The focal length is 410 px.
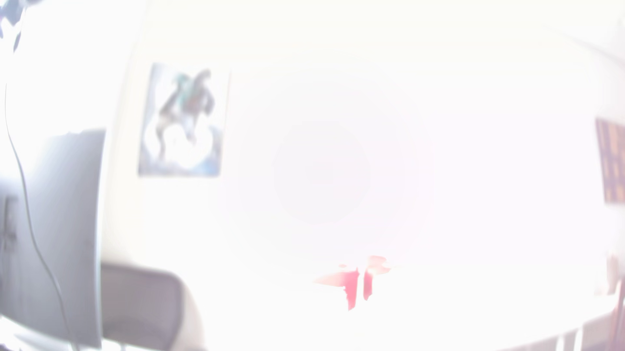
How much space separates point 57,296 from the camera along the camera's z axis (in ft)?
1.990
